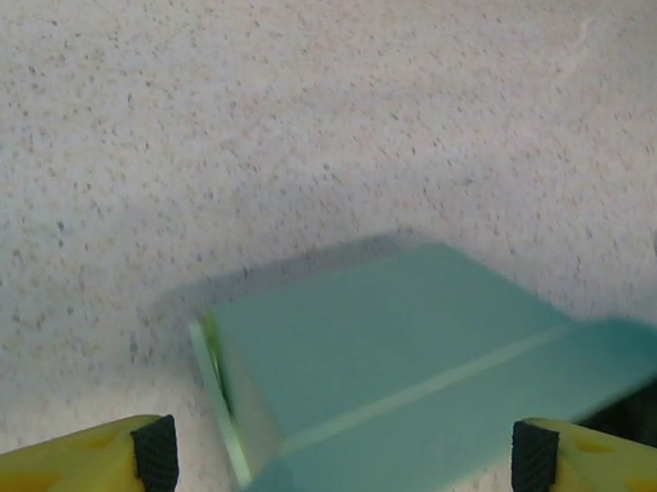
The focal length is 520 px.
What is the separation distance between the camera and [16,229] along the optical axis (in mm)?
288

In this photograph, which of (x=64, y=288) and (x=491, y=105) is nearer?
(x=64, y=288)

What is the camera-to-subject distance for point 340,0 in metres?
0.45

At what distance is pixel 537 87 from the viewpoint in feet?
1.49

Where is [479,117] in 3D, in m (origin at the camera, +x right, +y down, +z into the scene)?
(0.123, -0.105, 0.420)

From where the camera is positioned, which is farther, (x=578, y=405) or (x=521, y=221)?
(x=521, y=221)

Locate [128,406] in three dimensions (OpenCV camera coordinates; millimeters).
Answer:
(-101, 82, 260)

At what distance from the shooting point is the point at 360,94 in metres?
0.40

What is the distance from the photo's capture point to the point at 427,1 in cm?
47.4

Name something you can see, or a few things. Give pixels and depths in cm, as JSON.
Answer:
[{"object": "paper box", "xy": [374, 348], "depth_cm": 22.0}]

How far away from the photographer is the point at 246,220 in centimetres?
32.5

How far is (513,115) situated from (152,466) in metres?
0.42

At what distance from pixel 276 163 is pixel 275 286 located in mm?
90

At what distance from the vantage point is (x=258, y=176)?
1.122 ft

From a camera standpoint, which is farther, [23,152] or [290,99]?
[290,99]

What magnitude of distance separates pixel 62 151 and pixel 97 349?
0.13 metres

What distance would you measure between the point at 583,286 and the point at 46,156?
367mm

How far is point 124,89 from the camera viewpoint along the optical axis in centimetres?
34.9
